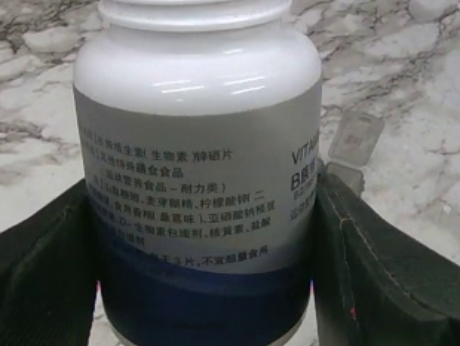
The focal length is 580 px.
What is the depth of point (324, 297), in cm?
12.5
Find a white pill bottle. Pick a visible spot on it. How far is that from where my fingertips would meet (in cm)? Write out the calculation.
Where the fingertips would meet: at (208, 187), depth ≈ 14.9 cm
White pill bottle: at (196, 88), depth ≈ 10.0 cm
Ahead = object depth - fingertip depth = 10.0 - 14.9 = -4.9 cm
Right of the fingertips ≈ 0.0 cm
Down from the fingertips ≈ -2.3 cm
Straight-line distance = sqrt(ahead^2 + right^2 + down^2) = sqrt((-4.9)^2 + 0.0^2 + (-2.3)^2) = 5.4 cm
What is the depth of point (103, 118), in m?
0.105
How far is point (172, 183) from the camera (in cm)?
10.4
